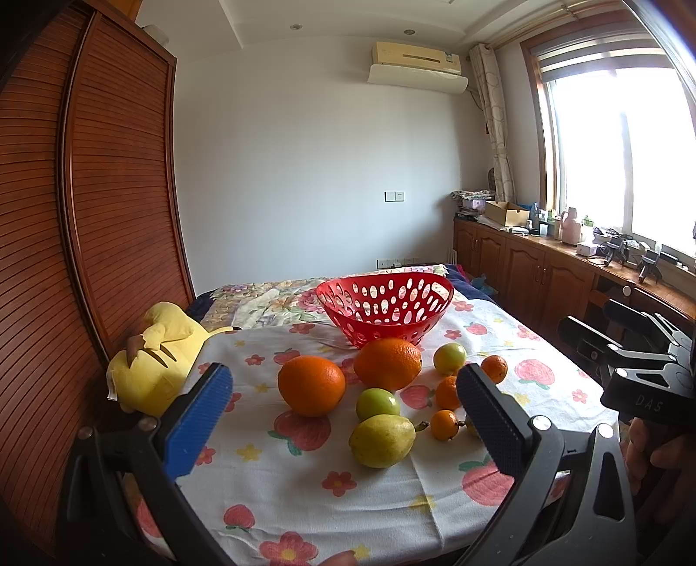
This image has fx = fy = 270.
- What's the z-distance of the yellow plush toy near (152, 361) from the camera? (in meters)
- 0.508 meters.
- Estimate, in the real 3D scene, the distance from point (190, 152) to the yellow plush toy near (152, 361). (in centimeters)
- 206.3 centimeters.
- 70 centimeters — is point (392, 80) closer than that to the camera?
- No.
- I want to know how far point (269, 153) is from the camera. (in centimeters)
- 192.5 centimeters.
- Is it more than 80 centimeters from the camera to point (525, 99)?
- Yes.
